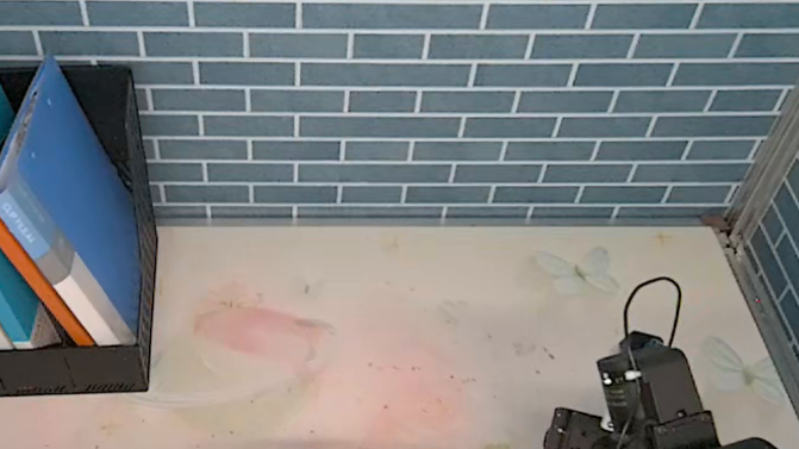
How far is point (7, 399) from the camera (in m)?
1.04
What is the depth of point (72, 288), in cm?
93.2
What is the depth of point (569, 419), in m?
0.79
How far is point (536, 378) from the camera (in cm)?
107.9
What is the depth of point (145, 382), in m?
1.06
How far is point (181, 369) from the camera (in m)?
1.08
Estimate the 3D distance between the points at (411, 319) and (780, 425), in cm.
45.5
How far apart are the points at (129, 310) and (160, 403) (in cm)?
11.8
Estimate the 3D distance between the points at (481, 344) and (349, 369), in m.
0.17
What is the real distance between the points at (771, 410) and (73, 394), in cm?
84.4
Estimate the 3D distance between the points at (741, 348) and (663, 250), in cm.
17.7
